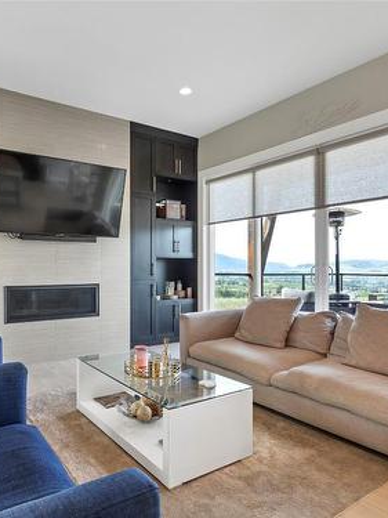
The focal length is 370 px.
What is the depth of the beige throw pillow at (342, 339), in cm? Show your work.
Opposite edges: (346, 312), (336, 359)
Actual size: about 37.5 cm
Apparent size = sqrt((346 - 336)^2 + (359 - 312)^2) = 48 px
Depth = focal length * actual size / apparent size = 370 * 37.5 / 48 = 289.1 cm
